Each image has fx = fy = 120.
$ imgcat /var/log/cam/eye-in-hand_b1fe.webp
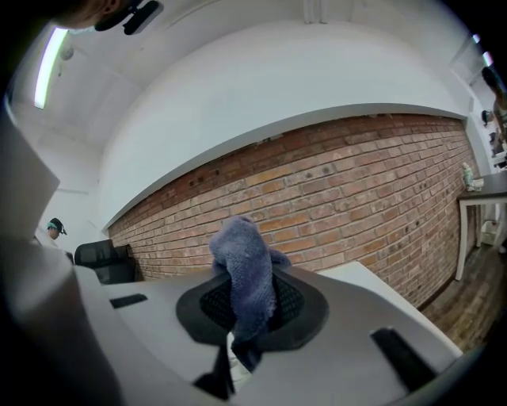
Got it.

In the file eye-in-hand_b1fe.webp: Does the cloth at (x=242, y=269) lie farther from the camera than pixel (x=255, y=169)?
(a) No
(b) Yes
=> a
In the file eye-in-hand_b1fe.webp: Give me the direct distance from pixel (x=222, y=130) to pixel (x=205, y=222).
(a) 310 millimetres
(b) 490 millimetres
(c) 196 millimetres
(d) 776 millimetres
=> b
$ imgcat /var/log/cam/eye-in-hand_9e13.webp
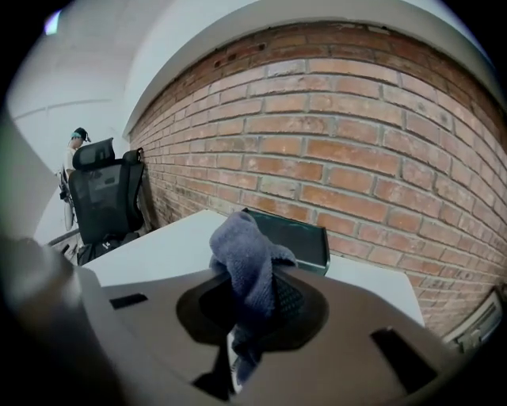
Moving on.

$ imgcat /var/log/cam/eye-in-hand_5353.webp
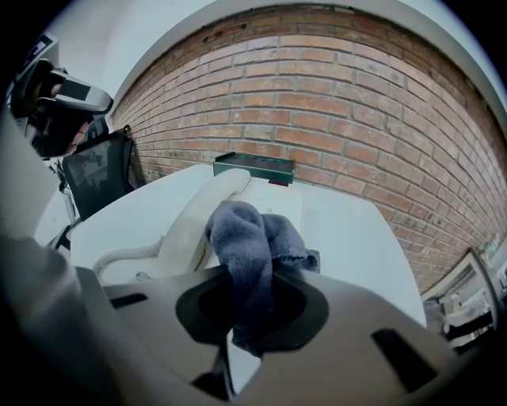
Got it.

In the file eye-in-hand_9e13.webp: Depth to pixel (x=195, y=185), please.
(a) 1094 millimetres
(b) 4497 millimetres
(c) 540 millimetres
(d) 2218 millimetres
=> c
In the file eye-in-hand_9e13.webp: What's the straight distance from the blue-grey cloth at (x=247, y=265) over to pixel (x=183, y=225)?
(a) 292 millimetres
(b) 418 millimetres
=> b
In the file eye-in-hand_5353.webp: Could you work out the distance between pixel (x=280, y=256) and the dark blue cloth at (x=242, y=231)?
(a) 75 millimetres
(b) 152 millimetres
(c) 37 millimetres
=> c
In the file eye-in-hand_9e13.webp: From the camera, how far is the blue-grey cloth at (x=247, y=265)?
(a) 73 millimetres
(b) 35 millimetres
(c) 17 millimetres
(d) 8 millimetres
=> a
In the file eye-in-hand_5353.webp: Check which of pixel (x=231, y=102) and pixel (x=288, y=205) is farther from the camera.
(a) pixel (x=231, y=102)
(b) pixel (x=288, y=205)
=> a
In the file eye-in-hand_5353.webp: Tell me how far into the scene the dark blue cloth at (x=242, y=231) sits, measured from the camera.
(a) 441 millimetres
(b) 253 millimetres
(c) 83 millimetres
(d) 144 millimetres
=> c
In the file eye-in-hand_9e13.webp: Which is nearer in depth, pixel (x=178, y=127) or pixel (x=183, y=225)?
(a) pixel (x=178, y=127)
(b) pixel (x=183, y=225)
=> b
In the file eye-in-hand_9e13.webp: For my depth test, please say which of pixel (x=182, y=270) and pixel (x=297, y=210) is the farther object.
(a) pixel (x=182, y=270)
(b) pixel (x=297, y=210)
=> b
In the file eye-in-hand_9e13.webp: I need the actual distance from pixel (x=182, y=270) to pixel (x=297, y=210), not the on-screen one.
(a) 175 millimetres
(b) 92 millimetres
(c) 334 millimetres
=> c
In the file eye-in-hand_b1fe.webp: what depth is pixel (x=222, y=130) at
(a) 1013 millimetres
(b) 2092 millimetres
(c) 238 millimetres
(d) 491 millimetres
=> d
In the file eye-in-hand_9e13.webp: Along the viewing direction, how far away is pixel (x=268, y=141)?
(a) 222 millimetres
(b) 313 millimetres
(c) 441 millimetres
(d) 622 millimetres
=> b
